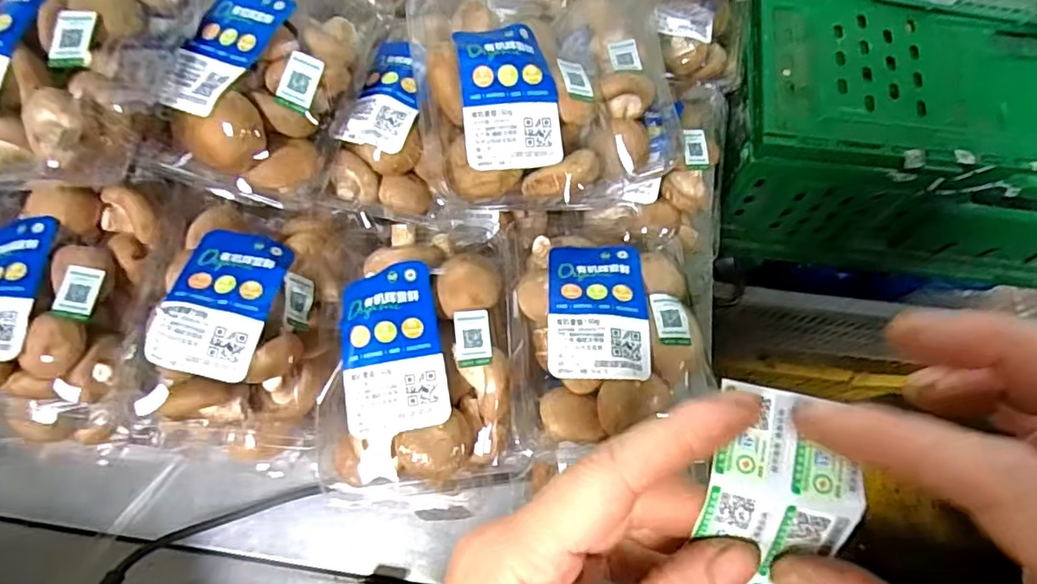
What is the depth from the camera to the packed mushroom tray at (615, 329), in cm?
37.5
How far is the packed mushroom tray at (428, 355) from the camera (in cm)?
37.6
